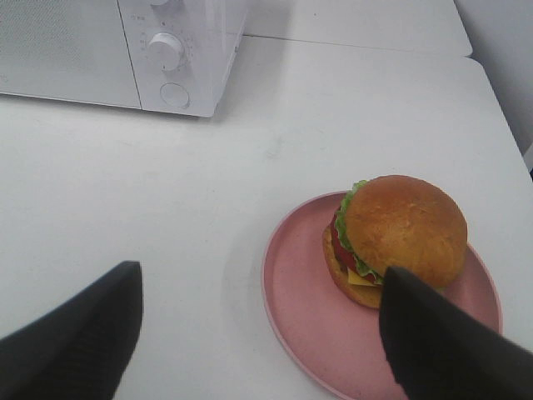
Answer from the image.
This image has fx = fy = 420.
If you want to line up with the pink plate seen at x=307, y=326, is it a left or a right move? right
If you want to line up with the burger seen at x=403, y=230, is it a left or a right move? right
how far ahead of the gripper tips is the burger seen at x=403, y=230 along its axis roughly 0.176 meters
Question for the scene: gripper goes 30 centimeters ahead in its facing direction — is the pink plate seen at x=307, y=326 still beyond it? no
